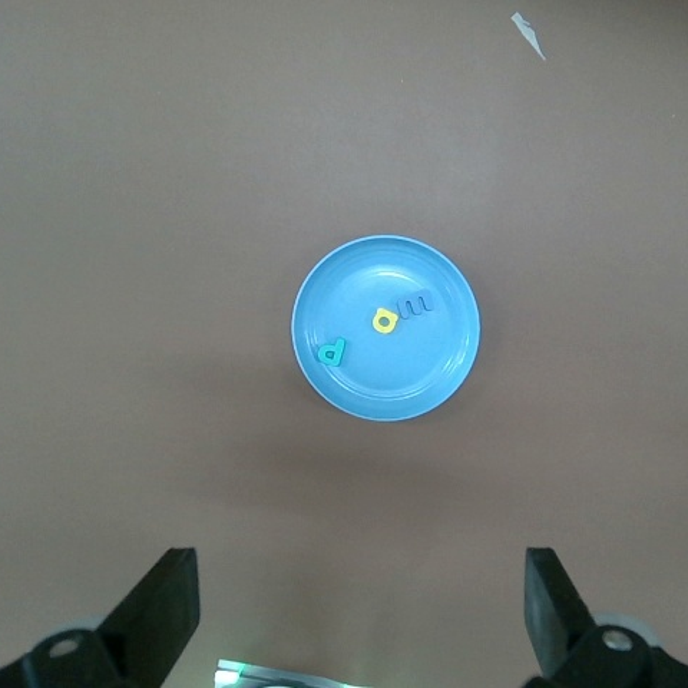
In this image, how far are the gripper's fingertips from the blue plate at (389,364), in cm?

44.7 cm.

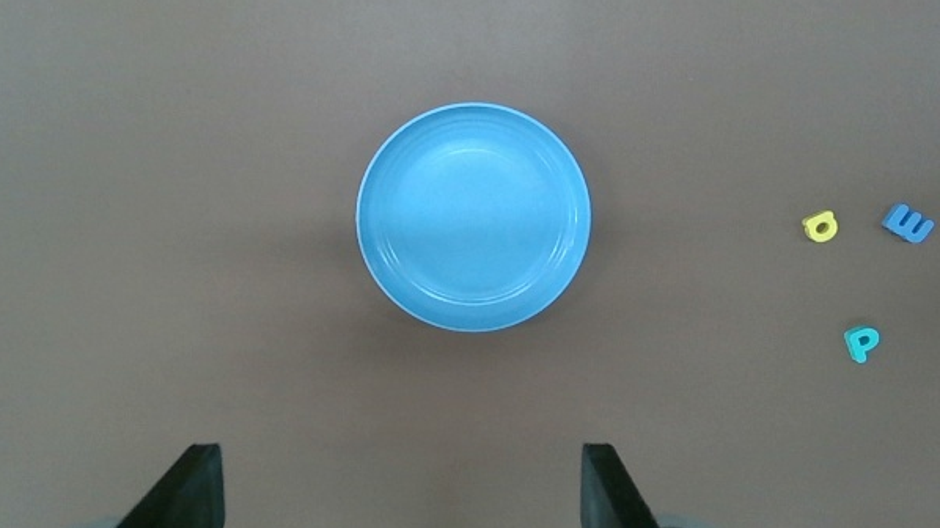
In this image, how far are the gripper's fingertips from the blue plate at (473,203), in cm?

37.6 cm.

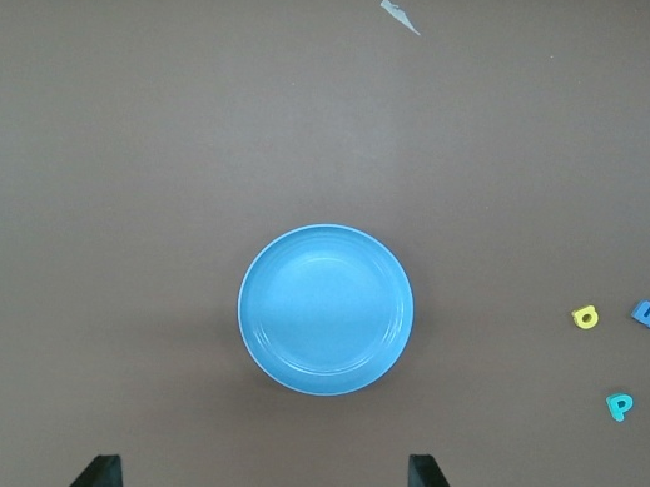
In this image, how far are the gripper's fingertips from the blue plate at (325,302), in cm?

40.4 cm.

